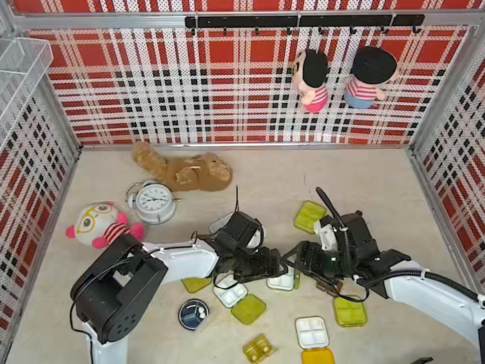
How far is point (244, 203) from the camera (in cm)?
109.3
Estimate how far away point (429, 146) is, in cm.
121.2
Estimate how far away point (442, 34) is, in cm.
95.8
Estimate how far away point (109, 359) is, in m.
0.57
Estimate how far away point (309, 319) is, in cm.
85.7
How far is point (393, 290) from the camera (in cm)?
60.1
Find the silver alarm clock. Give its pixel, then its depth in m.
(153, 202), 1.047 m
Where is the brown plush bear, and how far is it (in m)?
(208, 172), 1.039 m
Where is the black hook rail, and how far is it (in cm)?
(384, 21), 89.9 cm
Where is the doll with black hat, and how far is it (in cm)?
(373, 67), 94.3 cm
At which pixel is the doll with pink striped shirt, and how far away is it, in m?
(312, 70), 0.971 m
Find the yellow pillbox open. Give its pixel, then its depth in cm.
(314, 339), 83.5 cm
